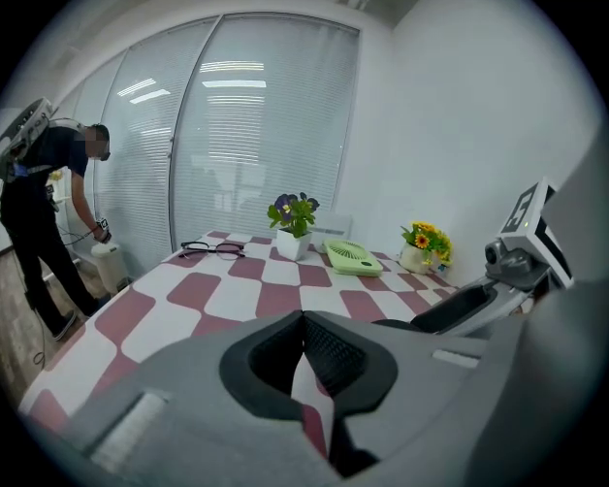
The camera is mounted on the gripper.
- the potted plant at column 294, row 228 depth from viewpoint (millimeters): 308
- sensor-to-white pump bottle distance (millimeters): No white pump bottle in this image.
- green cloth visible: No.
